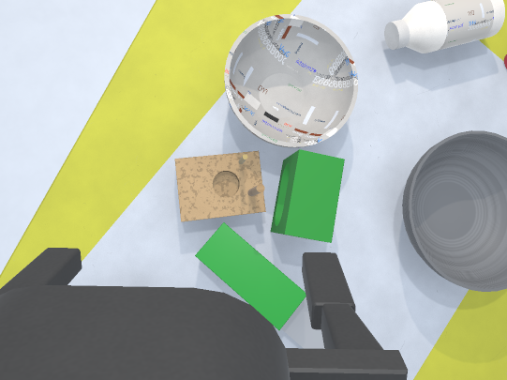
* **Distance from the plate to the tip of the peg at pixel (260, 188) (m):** 0.060
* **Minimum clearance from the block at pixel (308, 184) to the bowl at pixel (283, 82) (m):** 0.005
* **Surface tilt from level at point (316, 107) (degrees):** 41
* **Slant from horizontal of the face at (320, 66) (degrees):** 48
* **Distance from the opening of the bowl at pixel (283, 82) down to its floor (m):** 0.054
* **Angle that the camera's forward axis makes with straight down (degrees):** 9
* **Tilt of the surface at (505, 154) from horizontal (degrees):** 71
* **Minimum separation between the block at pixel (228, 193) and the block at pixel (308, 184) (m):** 0.013
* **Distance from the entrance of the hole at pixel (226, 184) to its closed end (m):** 0.008
